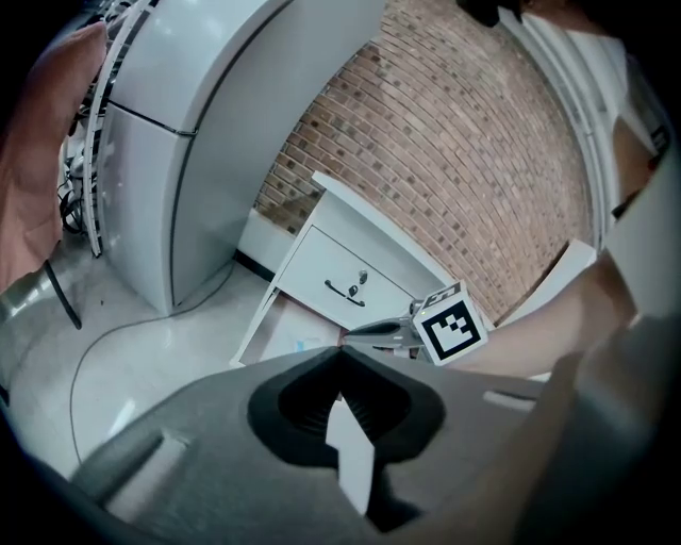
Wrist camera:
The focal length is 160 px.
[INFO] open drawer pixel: (278, 328)
